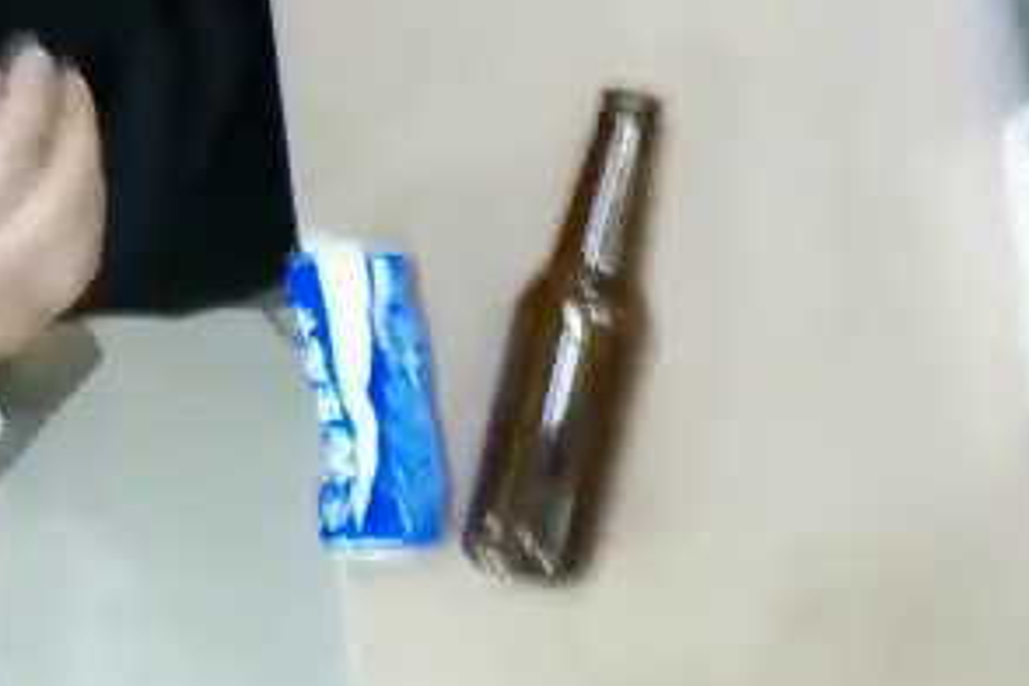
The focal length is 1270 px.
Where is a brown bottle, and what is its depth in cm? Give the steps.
Position in the image: (579, 316)
Edge pixels: (518, 579), (636, 93)
Size in the image = sqrt((636 - 518)**2 + (579 - 93)**2) = 500 px
Actual size ~ 19.1 cm
Distance from the camera = focal length * actual size / size in the image = 1270 * 19.1 / 500 = 48.5 cm
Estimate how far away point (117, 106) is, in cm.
56.3
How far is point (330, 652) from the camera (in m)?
1.540
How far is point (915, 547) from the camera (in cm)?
46.0
